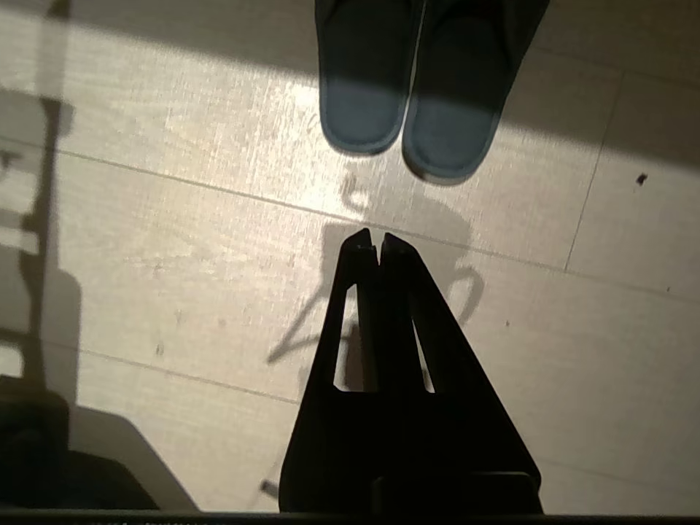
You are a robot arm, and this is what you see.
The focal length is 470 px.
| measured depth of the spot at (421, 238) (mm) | 466 |
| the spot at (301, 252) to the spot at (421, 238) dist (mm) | 119 |
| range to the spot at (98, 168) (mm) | 461 |
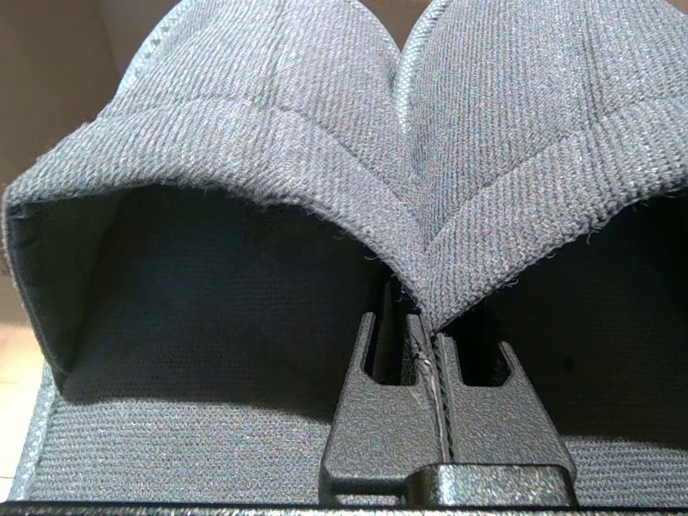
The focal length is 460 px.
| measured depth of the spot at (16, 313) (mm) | 952 |
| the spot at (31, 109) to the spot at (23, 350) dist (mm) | 484 |
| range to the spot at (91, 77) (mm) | 1162 |
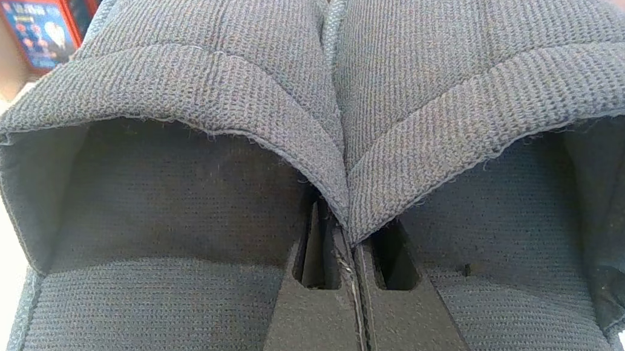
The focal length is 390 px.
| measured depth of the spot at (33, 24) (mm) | 788 |
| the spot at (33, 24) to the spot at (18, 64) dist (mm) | 109 |
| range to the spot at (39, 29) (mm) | 797 |
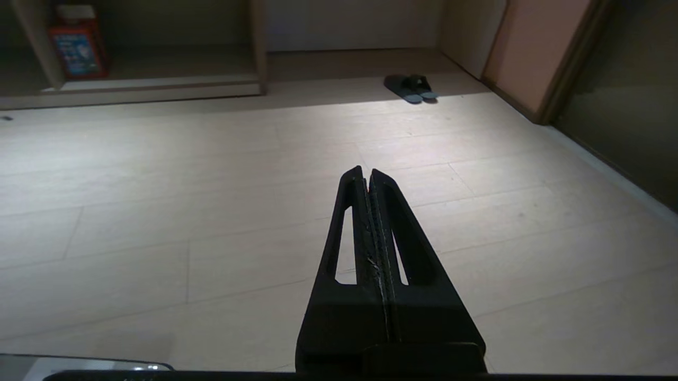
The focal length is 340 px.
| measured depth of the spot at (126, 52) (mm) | 1645 |
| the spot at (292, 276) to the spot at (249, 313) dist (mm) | 137 |
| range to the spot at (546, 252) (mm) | 985 |
